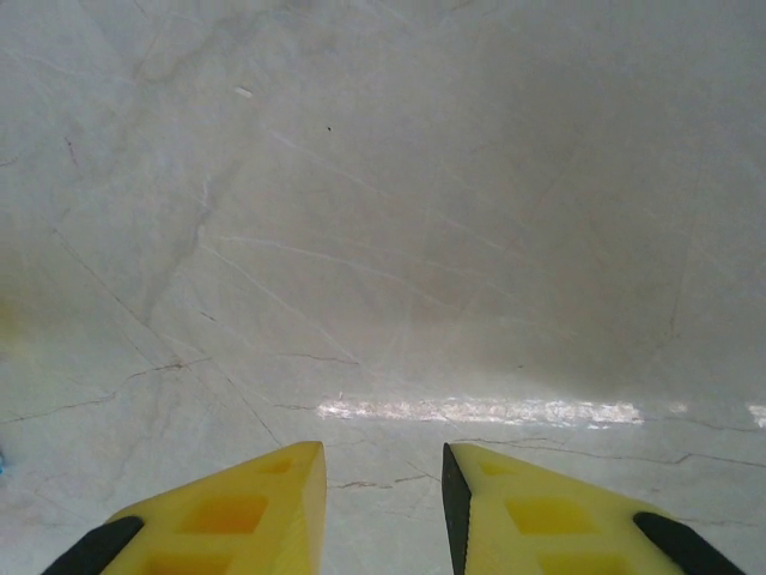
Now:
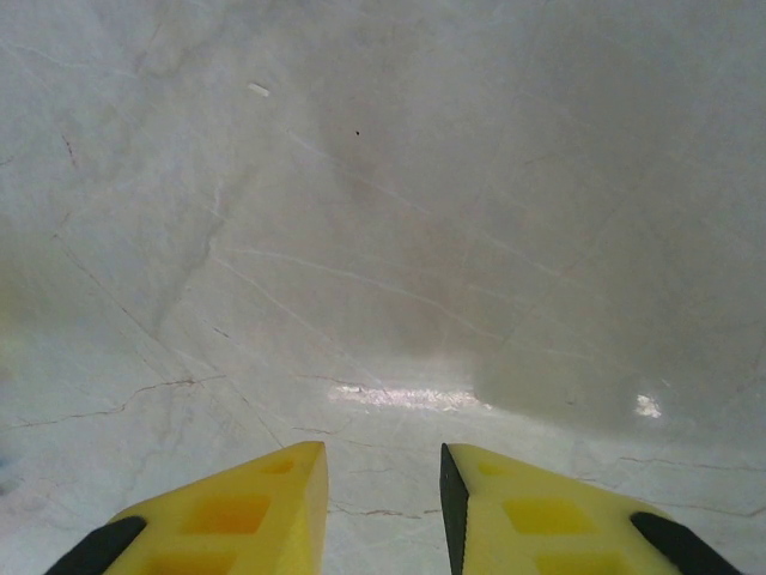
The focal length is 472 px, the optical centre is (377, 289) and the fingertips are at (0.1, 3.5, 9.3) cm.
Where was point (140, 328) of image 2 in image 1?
[131, 316]
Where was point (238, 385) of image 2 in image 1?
[223, 366]
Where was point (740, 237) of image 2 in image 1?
[649, 210]
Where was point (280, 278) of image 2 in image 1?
[262, 262]
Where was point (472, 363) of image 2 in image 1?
[433, 333]
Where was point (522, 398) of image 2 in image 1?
[478, 364]
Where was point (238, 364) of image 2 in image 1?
[223, 346]
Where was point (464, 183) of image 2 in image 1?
[421, 170]
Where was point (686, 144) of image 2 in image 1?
[601, 132]
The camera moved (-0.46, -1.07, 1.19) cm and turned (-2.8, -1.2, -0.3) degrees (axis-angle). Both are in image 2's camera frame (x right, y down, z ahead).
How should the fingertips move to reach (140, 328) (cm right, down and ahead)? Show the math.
In image 1: (131, 316)
Lens distortion: small
Without the rotation = (131, 316) rotated by (2.8, 1.2, 0.3) degrees = (144, 291)
Disparity in y = 291 - 328 = -37 px
Pixels from centre = 291 - 289 = 2 px
Depth = (focal length * move down - pixels from centre * move ahead) / disparity = (472 * (-1.07) - 2 * 1.19) / (-37) = (-505.04 - 2.38) / (-37) = -507.42 / (-37) = 13.7 cm
Right of the camera = (x - centre x) * depth / focal length = (140 - 377) * 13.7 / 472 = -6.9 cm
Down from the camera = (y - centre y) * depth / focal length = (328 - 289) * 13.7 / 472 = 1.1 cm
From the fingertips = (right, down, depth) - fingertips = (-6.9, 1.1, 13.7) - (0.1, 3.5, 9.3) = (-7.0, -2.4, 4.4) cm
Would closing now pinch that exact spot? no
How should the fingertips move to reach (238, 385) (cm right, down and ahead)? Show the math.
In image 1: (223, 366)
Lens distortion: small
Without the rotation = (223, 366) rotated by (2.8, 1.2, 0.3) degrees = (235, 341)
Disparity in y = 341 - 385 = -44 px
Pixels from centre = 341 - 289 = 52 px
Depth = (focal length * move down - pixels from centre * move ahead) / disparity = (472 * (-1.07) - 52 * 1.19) / (-44) = (-505.04 - 61.88) / (-44) = -566.92 / (-44) = 12.9 cm
Right of the camera = (x - centre x) * depth / focal length = (238 - 377) * 12.9 / 472 = -3.8 cm
Down from the camera = (y - centre y) * depth / focal length = (385 - 289) * 12.9 / 472 = 2.6 cm
From the fingertips = (right, down, depth) - fingertips = (-3.8, 2.6, 12.9) - (0.1, 3.5, 9.3) = (-3.9, -0.9, 3.6) cm
Would closing now pinch that exact spot? no
